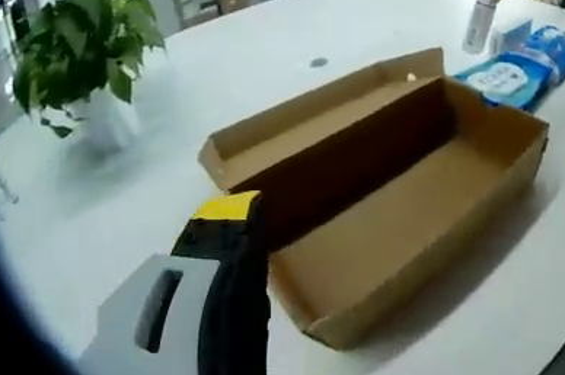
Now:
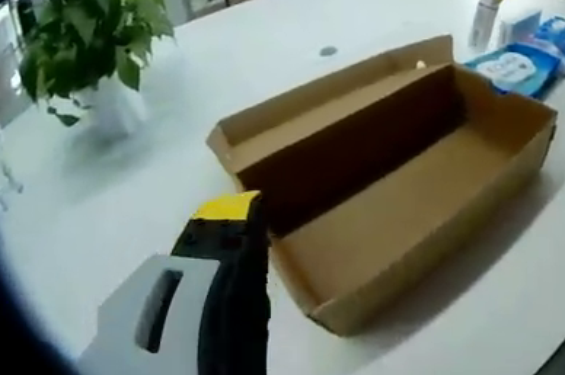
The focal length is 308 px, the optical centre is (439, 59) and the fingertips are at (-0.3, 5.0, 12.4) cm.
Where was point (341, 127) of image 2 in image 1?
[335, 140]
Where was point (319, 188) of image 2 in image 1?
[313, 202]
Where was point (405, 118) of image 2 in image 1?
[397, 131]
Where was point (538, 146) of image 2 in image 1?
[530, 157]
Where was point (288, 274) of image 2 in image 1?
[283, 289]
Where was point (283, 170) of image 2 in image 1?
[277, 184]
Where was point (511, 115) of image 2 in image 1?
[503, 127]
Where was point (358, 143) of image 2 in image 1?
[351, 157]
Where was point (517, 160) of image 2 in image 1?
[510, 173]
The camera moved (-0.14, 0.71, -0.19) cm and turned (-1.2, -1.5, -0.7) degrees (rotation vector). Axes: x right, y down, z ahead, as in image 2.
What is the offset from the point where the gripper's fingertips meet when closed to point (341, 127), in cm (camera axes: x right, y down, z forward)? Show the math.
Match in image 1: (335, 140)
Lens distortion: small
With the camera's turn undone = (335, 140) rotated by (1.2, 1.5, 0.7) degrees = (343, 131)
Parallax in y = 131 - 127 = 4 px, too small to triangulate
Depth ≈ 29.8 cm
Right of the camera ≈ -10.0 cm
Down from the camera ≈ 6.9 cm
From the fingertips = (right, down, depth) - fingertips = (-10.0, 6.9, 29.8) - (-0.3, 5.0, 12.4) = (-9.7, 1.9, 17.4) cm
Would closing now pinch that exact spot? no
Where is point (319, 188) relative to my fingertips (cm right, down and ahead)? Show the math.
Match in image 1: (313, 202)
Lens distortion: too large to triangulate
Depth ≈ 29.1 cm
Right of the camera ≈ -12.8 cm
Down from the camera ≈ 13.8 cm
From the fingertips = (right, down, depth) - fingertips = (-12.8, 13.8, 29.1) - (-0.3, 5.0, 12.4) = (-12.5, 8.8, 16.7) cm
Would closing now pinch that exact spot? no
